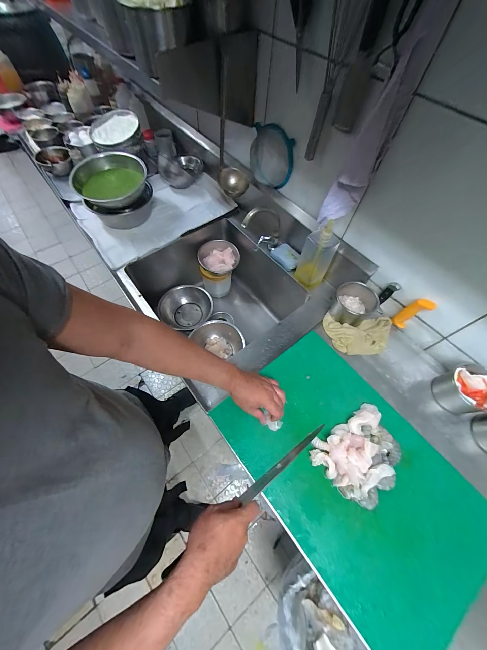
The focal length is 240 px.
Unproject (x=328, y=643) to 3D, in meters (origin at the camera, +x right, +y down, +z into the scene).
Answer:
(0.268, 1.002, 0.756)

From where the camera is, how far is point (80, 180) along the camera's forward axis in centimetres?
94.1

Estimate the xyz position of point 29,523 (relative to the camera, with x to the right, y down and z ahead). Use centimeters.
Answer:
(-18.7, 17.3, 21.0)

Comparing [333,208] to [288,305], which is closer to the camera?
[333,208]

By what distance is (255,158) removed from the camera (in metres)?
0.881

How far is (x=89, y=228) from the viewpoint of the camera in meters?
1.019

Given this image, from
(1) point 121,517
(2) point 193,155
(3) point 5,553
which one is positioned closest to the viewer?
(3) point 5,553

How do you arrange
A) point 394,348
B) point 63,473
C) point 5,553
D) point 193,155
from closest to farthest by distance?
1. point 5,553
2. point 63,473
3. point 394,348
4. point 193,155

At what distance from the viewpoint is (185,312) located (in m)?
1.226

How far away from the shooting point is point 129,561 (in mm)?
489

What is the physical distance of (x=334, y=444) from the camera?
567 mm

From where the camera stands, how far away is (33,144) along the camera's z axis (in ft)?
4.318

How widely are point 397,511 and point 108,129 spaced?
1.787 meters

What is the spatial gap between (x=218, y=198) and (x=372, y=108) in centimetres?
73.4

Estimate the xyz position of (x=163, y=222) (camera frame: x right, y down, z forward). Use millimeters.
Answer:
(-353, -456, 1065)

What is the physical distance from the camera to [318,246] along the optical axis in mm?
764

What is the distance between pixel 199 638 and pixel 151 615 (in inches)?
53.49

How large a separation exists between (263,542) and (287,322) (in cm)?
129.9

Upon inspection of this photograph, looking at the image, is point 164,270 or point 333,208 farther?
point 164,270

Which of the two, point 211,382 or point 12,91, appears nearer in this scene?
point 211,382

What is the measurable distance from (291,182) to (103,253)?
31.05 inches

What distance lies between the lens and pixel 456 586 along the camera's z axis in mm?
487

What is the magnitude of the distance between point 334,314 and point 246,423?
443 millimetres
